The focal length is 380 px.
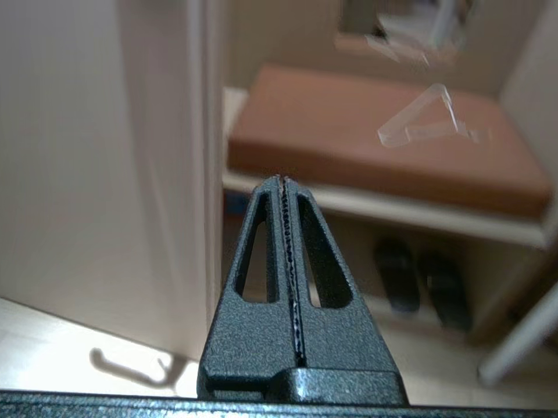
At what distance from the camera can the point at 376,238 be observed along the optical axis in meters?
1.263

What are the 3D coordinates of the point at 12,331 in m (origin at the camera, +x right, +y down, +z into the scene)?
(-0.710, 0.328, 0.930)

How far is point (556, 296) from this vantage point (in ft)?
2.622

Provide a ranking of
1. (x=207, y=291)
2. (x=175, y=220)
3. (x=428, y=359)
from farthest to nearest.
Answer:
(x=428, y=359), (x=207, y=291), (x=175, y=220)

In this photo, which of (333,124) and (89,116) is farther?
(333,124)

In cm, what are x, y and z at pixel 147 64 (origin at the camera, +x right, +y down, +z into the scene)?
(-16.7, -18.4, 46.2)

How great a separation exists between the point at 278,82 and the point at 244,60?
0.223 m

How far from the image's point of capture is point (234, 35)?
44.14 inches

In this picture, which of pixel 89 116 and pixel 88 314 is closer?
pixel 89 116

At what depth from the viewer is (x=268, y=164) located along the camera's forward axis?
0.850m

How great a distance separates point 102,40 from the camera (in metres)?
0.455

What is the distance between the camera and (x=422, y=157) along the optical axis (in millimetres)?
837

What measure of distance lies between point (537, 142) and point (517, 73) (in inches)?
10.20

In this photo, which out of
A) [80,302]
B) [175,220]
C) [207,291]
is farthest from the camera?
[80,302]

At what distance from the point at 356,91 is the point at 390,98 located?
91mm

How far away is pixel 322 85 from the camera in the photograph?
1.039 metres

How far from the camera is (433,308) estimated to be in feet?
3.529

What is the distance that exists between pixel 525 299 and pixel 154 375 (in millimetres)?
993

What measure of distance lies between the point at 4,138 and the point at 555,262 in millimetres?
1161

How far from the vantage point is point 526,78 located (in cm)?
99.6

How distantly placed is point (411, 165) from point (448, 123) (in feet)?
0.768

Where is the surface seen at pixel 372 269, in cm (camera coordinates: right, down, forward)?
(27.9, 18.3, 117.4)

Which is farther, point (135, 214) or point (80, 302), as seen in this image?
point (80, 302)
